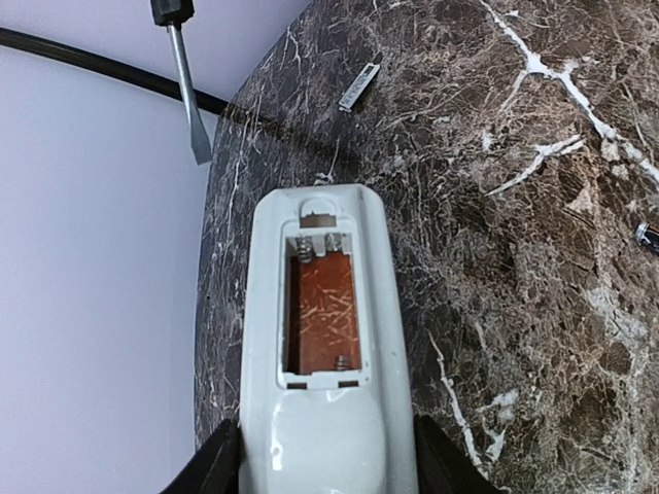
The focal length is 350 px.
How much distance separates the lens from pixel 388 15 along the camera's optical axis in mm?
327

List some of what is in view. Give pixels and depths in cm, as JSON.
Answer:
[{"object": "white remote control", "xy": [325, 350], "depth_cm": 9.8}]

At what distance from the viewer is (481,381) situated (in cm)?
18.2

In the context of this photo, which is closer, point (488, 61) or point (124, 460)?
point (488, 61)

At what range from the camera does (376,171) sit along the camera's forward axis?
296 mm

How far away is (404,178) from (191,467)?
24.6 centimetres

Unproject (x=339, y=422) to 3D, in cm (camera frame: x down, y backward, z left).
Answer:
(4.4, -8.1, -0.5)

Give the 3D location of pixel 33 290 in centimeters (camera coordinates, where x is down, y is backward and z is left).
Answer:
(7.0, -44.4, 47.2)

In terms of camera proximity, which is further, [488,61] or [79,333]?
[79,333]

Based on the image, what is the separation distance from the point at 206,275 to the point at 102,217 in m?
0.23

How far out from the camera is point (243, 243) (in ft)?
1.58

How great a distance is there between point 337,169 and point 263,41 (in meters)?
0.50

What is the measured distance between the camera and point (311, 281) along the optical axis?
11.2 centimetres

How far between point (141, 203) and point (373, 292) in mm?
641

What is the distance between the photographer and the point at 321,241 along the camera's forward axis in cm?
11.5

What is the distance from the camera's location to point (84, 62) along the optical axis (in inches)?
23.70

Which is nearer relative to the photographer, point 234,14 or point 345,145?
point 345,145

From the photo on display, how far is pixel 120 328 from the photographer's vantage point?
1.714ft
